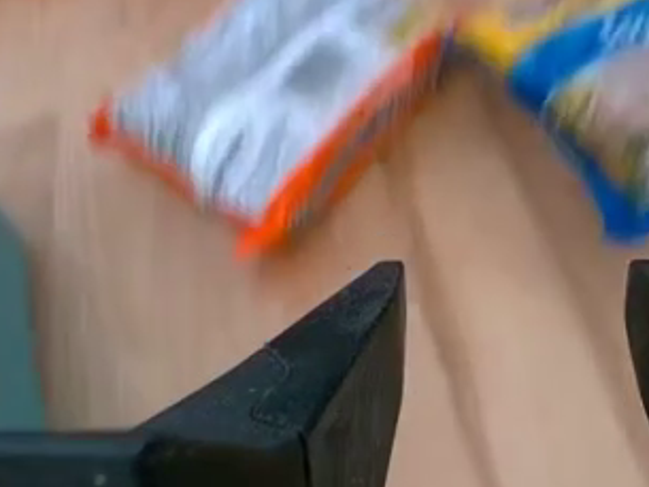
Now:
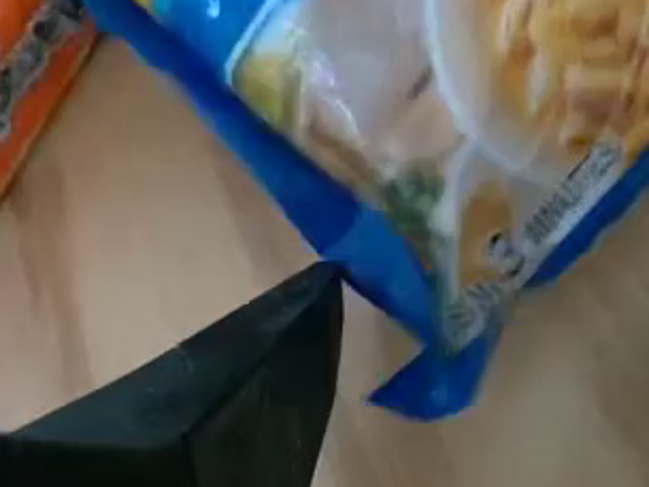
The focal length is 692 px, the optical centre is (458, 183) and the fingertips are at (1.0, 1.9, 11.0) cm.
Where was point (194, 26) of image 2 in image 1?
[540, 76]
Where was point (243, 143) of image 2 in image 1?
[549, 127]
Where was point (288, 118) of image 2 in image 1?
[580, 113]
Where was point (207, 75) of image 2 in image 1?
[534, 99]
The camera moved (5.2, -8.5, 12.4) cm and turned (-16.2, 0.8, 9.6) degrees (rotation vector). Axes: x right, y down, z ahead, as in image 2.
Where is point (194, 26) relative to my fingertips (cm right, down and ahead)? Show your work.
Same point in image 1: (540, 76)
Lens distortion: small
Without the rotation = (540, 76) rotated by (16.2, -0.8, -9.6) degrees = (499, -151)
Disparity in x = 499 - 194 = 305 px
Pixels from centre = 499 - 458 = 41 px
Depth = (focal length * move right - pixels from centre * move ahead) / disparity = (692 * 5.2 - 41 * 12.4) / 305 = (3598.4 - 508.4) / 305 = 3090 / 305 = 10.1 cm
Right of the camera = (x - centre x) * depth / focal length = (194 - 458) * 10.1 / 692 = -3.9 cm
Down from the camera = (y - centre y) * depth / focal length = (26 - 183) * 10.1 / 692 = -2.3 cm
Offset = (right, down, depth) - fingertips = (-3.9, -2.3, 10.1) - (1.0, 1.9, 11.0) = (-4.9, -4.2, -0.9) cm
Between the fingers? no
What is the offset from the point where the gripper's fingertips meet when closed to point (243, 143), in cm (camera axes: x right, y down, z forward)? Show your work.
Same point in image 1: (549, 127)
Lens distortion: small
Without the rotation = (549, 127) rotated by (16.2, -0.8, -9.6) degrees = (517, -94)
Disparity in x = 517 - 243 = 274 px
Pixels from centre = 517 - 458 = 59 px
Depth = (focal length * move right - pixels from centre * move ahead) / disparity = (692 * 5.2 - 59 * 12.4) / 274 = (3598.4 - 731.6) / 274 = 2866.8 / 274 = 10.5 cm
Right of the camera = (x - centre x) * depth / focal length = (243 - 458) * 10.5 / 692 = -3.3 cm
Down from the camera = (y - centre y) * depth / focal length = (143 - 183) * 10.5 / 692 = -0.6 cm
Offset = (right, down, depth) - fingertips = (-3.3, -0.6, 10.5) - (1.0, 1.9, 11.0) = (-4.3, -2.5, -0.5) cm
Between the fingers? no
